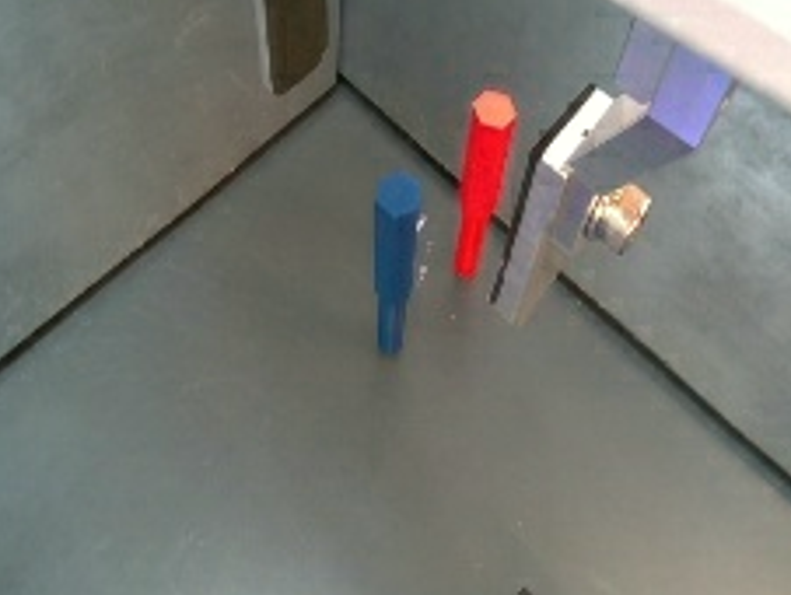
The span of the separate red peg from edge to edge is 2.5 cm.
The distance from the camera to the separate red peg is 30.1 cm.
